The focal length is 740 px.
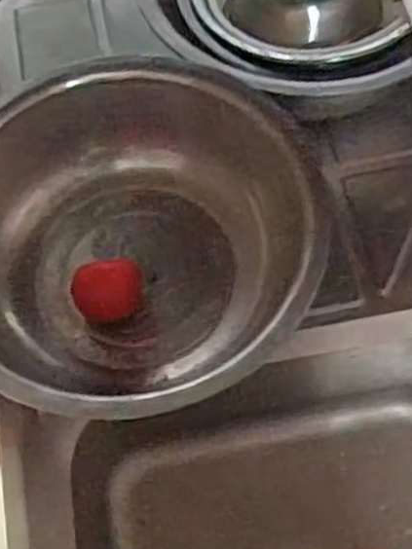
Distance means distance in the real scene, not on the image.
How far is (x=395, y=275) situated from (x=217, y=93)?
0.236m

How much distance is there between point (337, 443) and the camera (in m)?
0.798

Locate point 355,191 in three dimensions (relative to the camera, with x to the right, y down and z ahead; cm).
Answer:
(15.1, -8.2, 75.9)

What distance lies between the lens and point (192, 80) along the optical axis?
0.671 metres

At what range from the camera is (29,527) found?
59.5cm

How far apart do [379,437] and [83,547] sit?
1.098 ft

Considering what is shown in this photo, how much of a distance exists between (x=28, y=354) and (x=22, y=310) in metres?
0.057

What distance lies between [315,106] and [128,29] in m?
0.266

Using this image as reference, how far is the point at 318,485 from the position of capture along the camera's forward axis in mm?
784

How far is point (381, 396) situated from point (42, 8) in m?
0.594

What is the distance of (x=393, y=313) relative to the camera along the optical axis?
69.4 centimetres

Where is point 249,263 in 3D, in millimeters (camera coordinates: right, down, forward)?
(41, -10, 705)

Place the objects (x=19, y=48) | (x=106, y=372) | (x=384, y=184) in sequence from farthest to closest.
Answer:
(x=19, y=48) → (x=384, y=184) → (x=106, y=372)

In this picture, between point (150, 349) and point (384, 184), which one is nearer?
point (150, 349)

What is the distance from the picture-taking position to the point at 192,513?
2.507ft

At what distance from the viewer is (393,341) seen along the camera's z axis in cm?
70.6

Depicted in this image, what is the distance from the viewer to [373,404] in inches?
31.67

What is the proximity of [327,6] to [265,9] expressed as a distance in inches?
2.46

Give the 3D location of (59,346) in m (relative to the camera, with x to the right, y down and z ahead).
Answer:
(-0.142, 0.070, 0.713)

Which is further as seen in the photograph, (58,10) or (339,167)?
(58,10)

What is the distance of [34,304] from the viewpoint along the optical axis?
2.303ft

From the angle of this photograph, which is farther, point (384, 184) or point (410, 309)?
point (384, 184)

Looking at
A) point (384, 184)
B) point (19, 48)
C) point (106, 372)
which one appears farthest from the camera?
point (19, 48)
